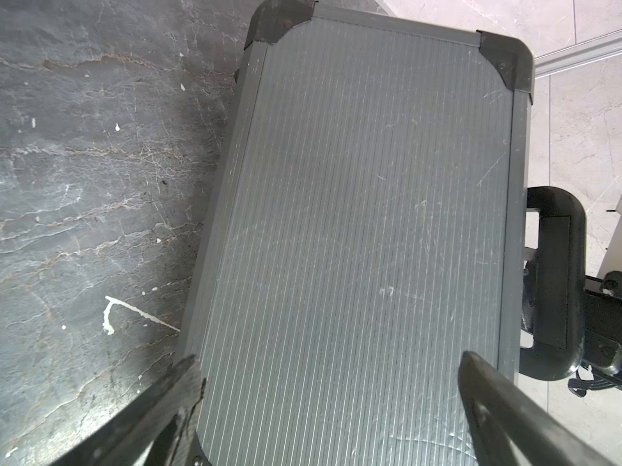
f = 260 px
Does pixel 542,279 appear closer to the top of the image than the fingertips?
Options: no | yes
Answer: yes
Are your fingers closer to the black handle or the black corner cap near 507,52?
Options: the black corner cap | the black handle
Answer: the black handle
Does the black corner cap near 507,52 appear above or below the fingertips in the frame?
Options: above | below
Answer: above
